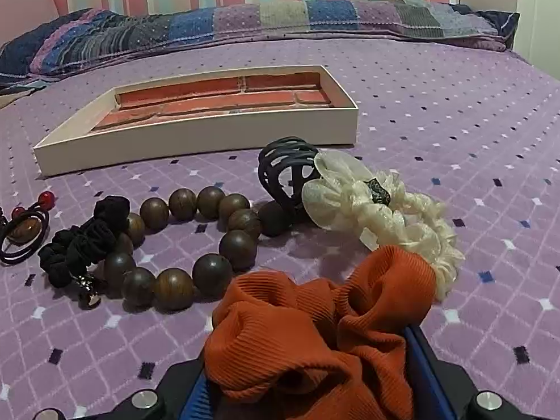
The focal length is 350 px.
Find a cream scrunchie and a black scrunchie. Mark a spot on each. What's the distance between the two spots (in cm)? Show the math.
Cream scrunchie: at (336, 200), depth ≈ 16.1 cm
Black scrunchie: at (75, 249), depth ≈ 15.1 cm
Difference in the image plane ≈ 13.5 cm
Depth difference = 16.1 - 15.1 = 1.0 cm
Total distance = √(difference in the image plane² + depth difference²) = √(13.5² + 1.0²) = 13.5 cm
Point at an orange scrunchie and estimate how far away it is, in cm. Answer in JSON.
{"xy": [356, 366], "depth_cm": 9.4}
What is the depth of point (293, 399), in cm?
9.5
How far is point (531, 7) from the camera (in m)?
0.94
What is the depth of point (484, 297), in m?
0.15
